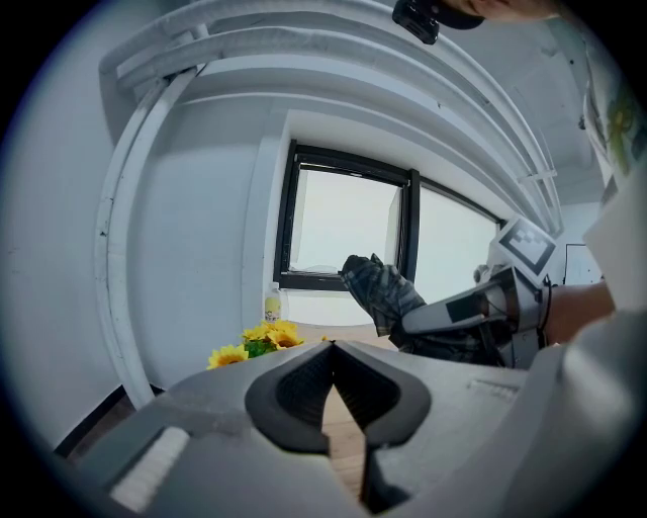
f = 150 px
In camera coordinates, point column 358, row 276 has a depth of 0.200m.
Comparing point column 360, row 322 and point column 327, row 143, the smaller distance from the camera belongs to point column 327, row 143.
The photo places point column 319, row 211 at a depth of 0.985m.
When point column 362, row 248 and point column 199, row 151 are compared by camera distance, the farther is point column 362, row 248.
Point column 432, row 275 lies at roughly 1.099m from the camera.
